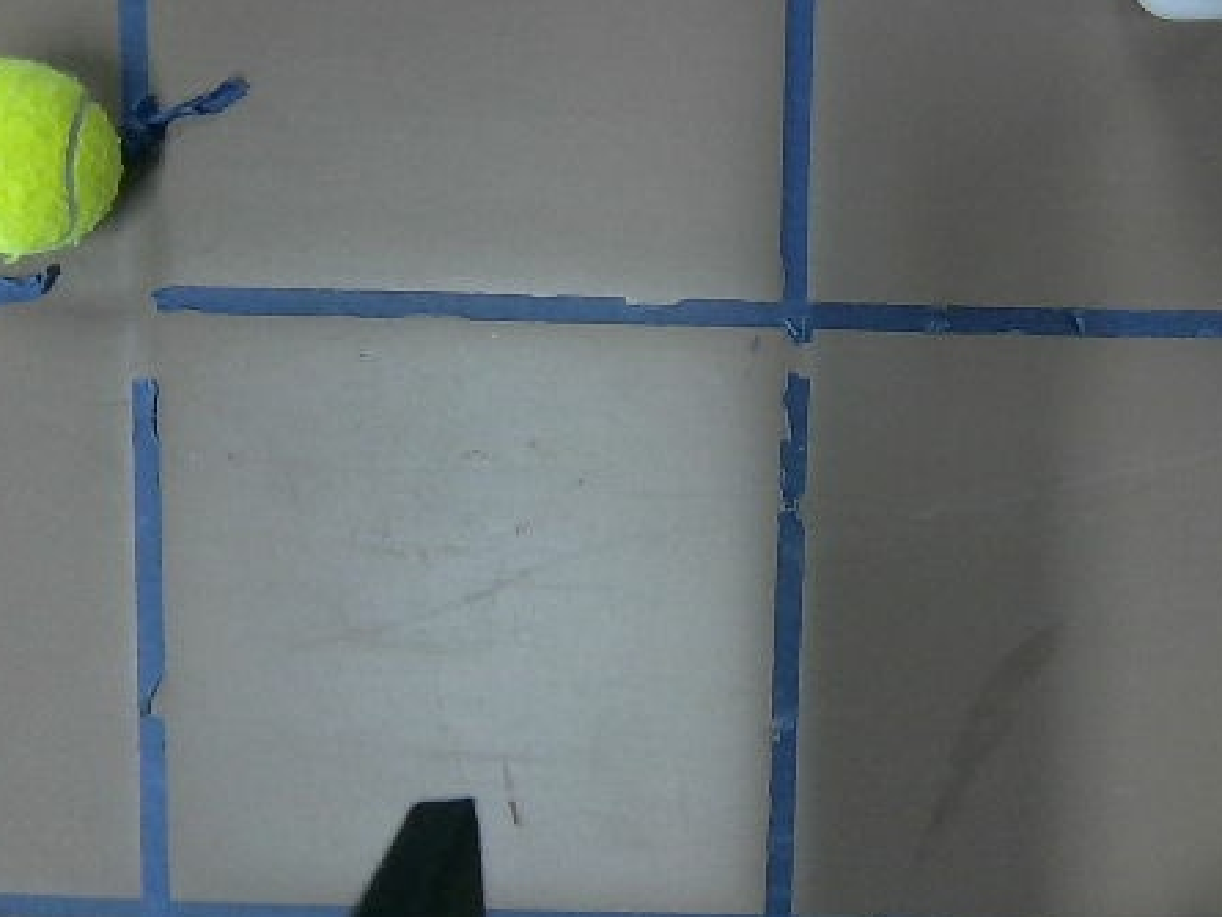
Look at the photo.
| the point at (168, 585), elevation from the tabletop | 0.000 meters |
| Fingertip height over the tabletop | 0.314 meters |
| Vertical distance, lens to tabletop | 0.467 meters |
